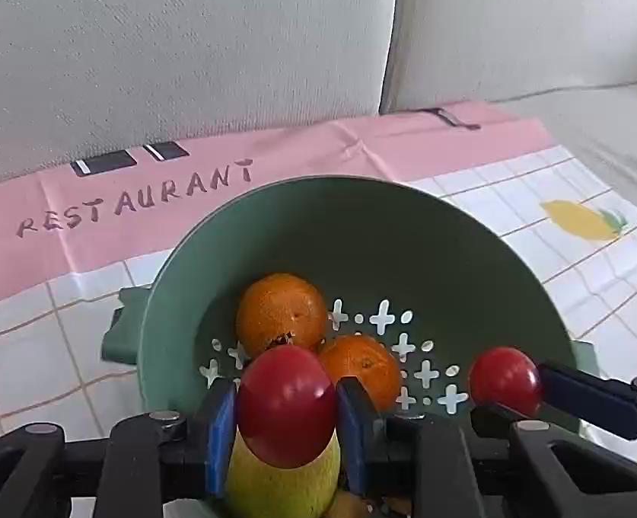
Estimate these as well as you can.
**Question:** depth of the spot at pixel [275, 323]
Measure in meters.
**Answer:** 0.276m

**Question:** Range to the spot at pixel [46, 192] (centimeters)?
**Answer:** 34.5cm

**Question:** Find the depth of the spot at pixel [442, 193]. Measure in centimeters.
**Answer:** 43.0cm

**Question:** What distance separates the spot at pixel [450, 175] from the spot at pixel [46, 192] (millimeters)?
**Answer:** 307mm

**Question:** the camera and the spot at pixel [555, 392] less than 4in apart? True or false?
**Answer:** false

